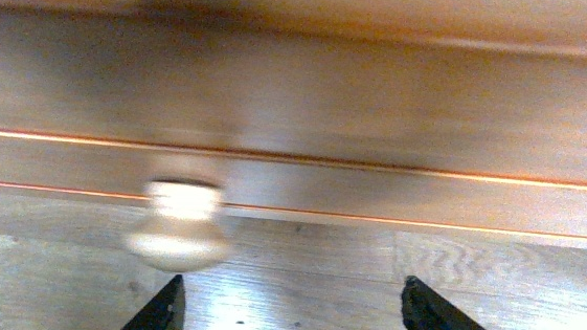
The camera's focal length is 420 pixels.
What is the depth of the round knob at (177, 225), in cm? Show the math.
Actual size ≈ 2.2 cm
Opposite edges: (176, 271), (179, 179)
Size in pixels = √((179 − 176)² + (271 − 179)²) = 92 px
Depth = focal length × actual size / size in pixels = 420 × 2.2 / 92 = 10.0 cm
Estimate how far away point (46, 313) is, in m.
0.419
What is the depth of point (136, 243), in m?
0.096
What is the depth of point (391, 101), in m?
0.063
